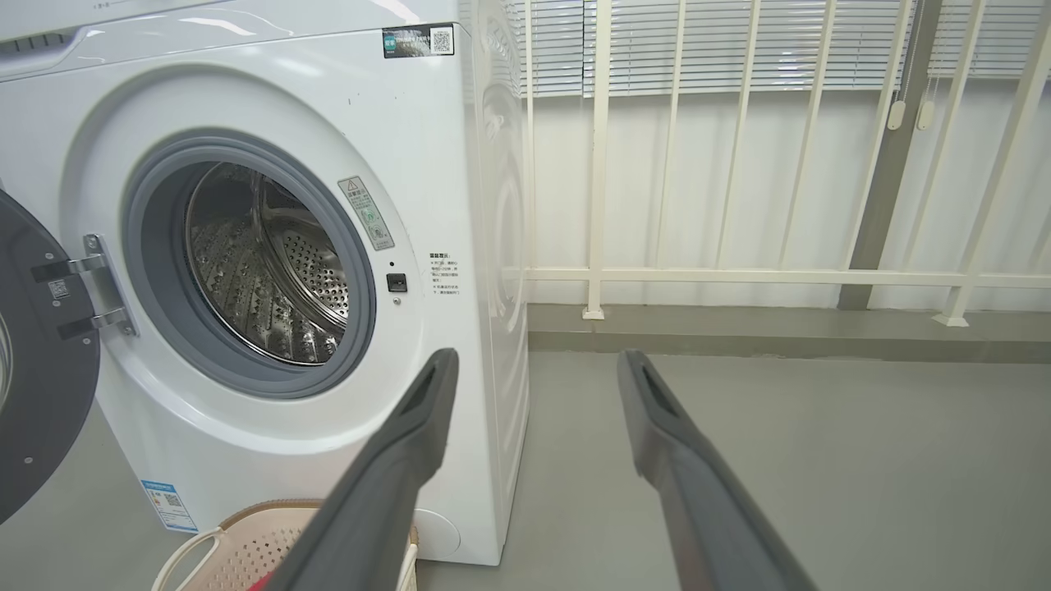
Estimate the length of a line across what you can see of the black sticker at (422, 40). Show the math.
True size ~ 6.7 cm
Endpoints: (382, 43), (454, 38)
Size in pixels = sqrt((454 - 382)**2 + (43 - 38)**2) = 72 px
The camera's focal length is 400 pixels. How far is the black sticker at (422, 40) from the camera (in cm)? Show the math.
Depth = focal length * true size / size in pixels = 400 * 6.7 / 72 = 37.2 cm
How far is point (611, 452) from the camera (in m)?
0.815
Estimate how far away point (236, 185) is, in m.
0.626
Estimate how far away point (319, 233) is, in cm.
75.2
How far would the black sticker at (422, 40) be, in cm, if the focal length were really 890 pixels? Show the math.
Depth = focal length * true size / size in pixels = 890 * 6.7 / 72 = 82.8 cm
